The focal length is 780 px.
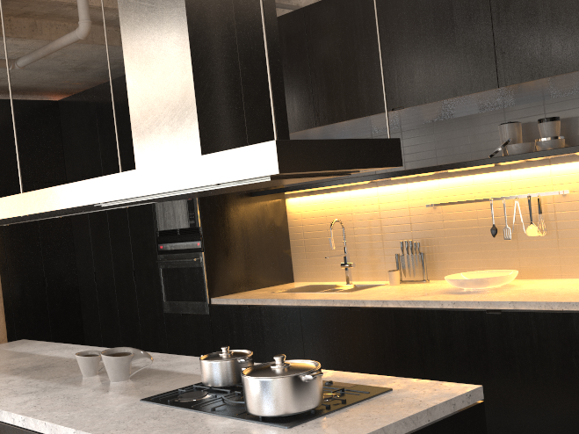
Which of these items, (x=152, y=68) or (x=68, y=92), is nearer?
(x=152, y=68)

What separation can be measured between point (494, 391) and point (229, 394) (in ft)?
7.56

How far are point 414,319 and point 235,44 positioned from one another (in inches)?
113

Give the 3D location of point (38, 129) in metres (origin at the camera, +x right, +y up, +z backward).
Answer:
(-2.56, 0.89, -7.94)

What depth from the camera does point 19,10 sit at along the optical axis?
19.2ft

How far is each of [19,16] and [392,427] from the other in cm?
492

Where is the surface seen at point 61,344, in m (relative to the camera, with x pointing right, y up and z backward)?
(-1.38, -0.77, -4.68)

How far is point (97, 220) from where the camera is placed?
7.74 m

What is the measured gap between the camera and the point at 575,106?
5.17 metres

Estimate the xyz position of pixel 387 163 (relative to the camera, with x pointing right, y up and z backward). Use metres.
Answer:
(0.30, 0.16, -2.41)

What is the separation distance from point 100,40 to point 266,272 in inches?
96.5

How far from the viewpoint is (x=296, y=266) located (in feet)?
23.6

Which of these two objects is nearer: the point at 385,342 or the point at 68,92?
the point at 385,342

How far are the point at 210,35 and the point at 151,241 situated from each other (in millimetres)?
4751

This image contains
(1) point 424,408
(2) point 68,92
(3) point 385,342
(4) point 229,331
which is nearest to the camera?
(1) point 424,408

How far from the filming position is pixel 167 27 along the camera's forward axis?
2.52 metres

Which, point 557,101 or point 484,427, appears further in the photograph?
point 557,101

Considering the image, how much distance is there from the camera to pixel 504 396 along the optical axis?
4553mm

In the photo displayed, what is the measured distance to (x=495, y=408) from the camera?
4605 millimetres

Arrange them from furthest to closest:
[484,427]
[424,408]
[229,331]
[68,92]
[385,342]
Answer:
[68,92]
[229,331]
[385,342]
[484,427]
[424,408]

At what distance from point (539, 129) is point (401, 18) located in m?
1.19

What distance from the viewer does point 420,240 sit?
6.16m

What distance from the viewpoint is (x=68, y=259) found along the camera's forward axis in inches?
318
